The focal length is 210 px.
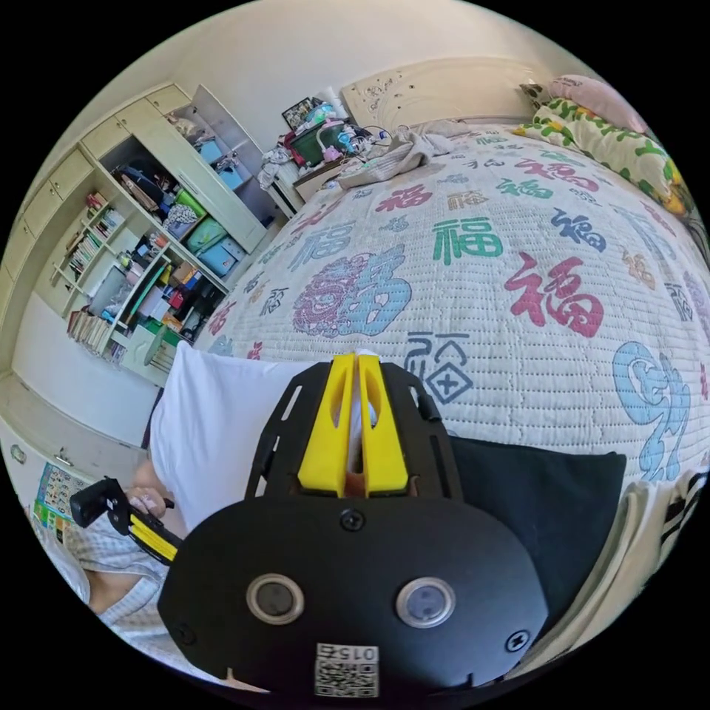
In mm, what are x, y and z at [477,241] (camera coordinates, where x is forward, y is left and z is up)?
(230, -172, 162)

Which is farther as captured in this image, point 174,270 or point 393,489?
point 174,270

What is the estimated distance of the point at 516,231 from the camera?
206 millimetres

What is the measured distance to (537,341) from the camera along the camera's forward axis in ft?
0.482

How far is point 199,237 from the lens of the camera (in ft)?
4.940

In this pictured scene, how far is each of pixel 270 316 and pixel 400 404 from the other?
0.359 m

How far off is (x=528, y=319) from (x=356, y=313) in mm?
201

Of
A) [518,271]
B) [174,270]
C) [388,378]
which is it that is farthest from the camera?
[174,270]

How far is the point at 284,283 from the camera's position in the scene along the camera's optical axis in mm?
417

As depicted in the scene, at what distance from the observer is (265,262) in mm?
585

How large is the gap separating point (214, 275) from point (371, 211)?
194.3 cm

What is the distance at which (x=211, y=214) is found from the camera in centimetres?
145.4

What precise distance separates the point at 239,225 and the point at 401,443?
2526 millimetres

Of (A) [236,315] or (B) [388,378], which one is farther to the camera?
(A) [236,315]

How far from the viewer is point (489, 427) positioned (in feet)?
0.465

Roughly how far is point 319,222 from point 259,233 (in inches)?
80.67

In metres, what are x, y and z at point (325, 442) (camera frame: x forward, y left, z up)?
(0.070, 0.010, -0.030)

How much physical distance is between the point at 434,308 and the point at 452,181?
0.400m

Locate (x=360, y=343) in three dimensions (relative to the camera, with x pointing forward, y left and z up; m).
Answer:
(0.245, -0.009, 0.018)

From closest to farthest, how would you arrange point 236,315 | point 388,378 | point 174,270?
point 388,378 → point 236,315 → point 174,270

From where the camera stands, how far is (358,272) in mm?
316

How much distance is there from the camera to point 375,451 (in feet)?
0.217

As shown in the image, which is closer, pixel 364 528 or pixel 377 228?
pixel 364 528
